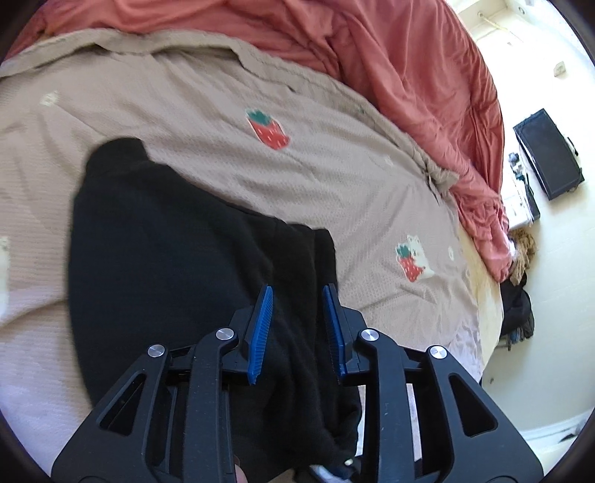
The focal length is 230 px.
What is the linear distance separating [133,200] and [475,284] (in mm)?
817

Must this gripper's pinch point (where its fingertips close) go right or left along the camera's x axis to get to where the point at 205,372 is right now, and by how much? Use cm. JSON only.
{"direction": "left", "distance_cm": 2.8}

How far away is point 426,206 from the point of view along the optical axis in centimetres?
46.2

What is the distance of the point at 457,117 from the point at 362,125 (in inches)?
18.28

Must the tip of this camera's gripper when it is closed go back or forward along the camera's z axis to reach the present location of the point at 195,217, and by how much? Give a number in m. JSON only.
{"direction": "forward", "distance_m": 0.032}

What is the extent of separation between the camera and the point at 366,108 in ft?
1.251

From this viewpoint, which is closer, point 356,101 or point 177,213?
point 177,213

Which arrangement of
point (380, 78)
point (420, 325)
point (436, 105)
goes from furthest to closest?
point (436, 105) > point (380, 78) > point (420, 325)

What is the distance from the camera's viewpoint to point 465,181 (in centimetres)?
56.0

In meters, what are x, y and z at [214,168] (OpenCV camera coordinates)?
(-0.081, -0.068, 0.210)

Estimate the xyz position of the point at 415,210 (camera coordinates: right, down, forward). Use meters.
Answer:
(0.239, -0.053, 0.416)

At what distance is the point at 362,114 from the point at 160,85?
35.7 centimetres

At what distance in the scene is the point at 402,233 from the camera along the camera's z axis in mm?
355

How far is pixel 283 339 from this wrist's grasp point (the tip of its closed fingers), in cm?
4.9

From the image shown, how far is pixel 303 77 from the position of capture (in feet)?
1.074

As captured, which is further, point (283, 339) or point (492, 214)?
point (492, 214)

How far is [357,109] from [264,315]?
1.385 feet

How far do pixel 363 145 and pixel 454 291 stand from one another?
363mm

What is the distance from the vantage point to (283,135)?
0.276 meters

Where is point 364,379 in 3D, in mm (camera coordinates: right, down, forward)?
(23, 49, 66)

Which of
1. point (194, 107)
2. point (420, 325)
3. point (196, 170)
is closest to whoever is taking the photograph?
point (196, 170)

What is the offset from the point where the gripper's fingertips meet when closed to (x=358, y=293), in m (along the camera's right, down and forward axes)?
(0.073, 0.032, 0.129)

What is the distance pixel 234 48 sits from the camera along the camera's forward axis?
0.243 meters

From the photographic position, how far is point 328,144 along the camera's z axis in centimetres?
32.4

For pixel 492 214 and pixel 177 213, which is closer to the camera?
pixel 177 213

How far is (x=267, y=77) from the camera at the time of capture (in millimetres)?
303

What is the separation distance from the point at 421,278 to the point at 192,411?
0.378 meters
